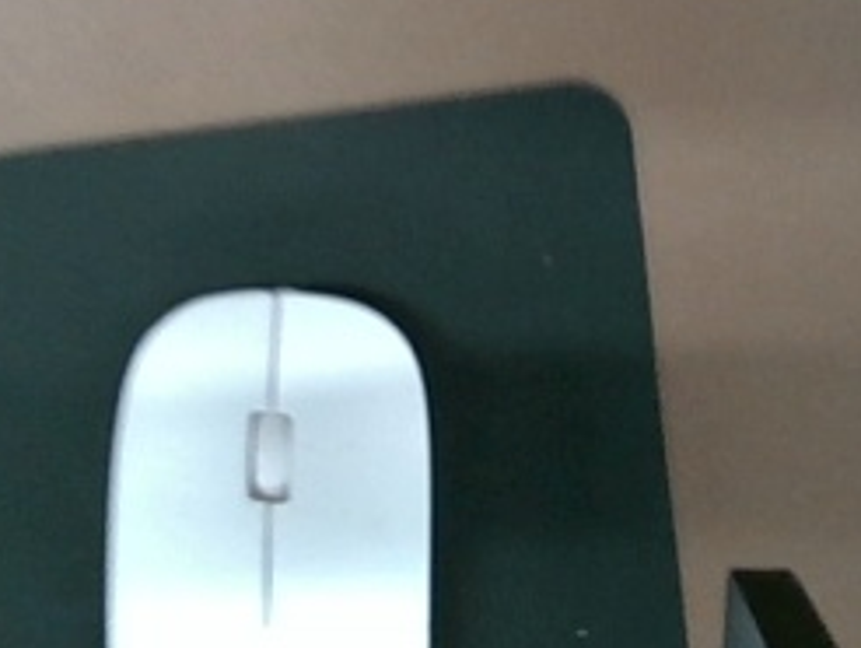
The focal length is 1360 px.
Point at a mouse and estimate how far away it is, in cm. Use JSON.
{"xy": [271, 432], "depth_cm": 24.7}
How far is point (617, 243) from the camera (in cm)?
25.3
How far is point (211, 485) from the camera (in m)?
0.248
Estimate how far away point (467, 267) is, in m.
0.254
